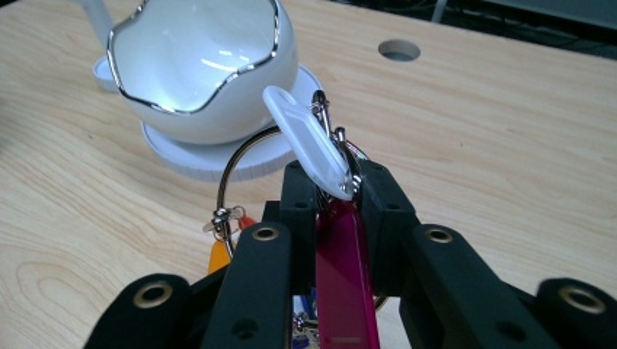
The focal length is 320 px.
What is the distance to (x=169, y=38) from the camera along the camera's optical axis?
265 millimetres

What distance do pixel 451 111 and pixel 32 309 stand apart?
1.179 ft

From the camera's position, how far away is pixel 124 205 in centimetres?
24.2

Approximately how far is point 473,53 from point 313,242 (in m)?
0.383

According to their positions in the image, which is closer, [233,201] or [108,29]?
[233,201]

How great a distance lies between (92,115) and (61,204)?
0.105 metres

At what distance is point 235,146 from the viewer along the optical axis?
259mm

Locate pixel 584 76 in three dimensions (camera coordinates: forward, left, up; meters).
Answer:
(0.340, -0.299, 0.106)

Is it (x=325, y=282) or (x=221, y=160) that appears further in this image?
(x=221, y=160)

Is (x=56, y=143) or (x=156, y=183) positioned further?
(x=56, y=143)

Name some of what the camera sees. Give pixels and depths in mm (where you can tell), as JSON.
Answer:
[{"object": "key ring", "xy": [240, 153]}, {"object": "magenta tag", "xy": [347, 277], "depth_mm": 81}, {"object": "white bowl", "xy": [197, 69], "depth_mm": 276}]

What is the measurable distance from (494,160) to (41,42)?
0.526 m

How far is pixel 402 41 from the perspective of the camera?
389mm

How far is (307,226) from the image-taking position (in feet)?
0.256

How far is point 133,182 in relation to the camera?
0.255 metres

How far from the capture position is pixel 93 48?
38.2 centimetres

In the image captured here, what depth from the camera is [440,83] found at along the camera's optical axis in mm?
333

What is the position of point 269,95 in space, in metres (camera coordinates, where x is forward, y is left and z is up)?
(0.123, 0.015, 0.031)
